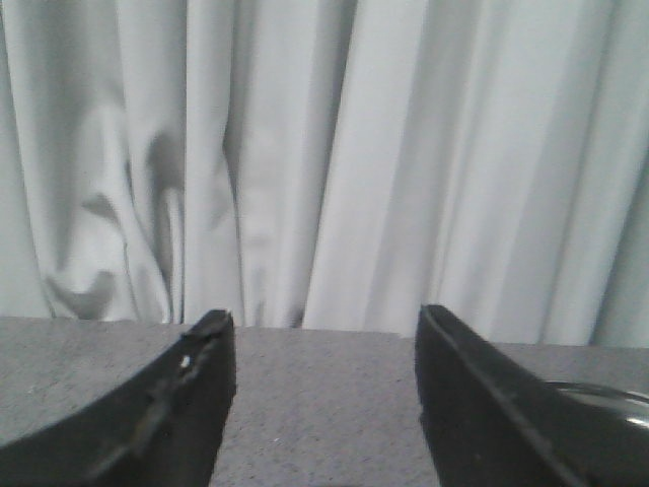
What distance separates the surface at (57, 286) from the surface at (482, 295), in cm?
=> Approximately 52.6 centimeters.
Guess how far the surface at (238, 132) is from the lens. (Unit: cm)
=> It's about 60.2 centimeters away.
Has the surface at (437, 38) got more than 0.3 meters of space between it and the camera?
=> Yes.
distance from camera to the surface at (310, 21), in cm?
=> 52.4 centimeters or so.
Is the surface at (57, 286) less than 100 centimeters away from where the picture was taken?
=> Yes.
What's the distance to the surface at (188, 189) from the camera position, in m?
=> I'd say 0.575 meters.
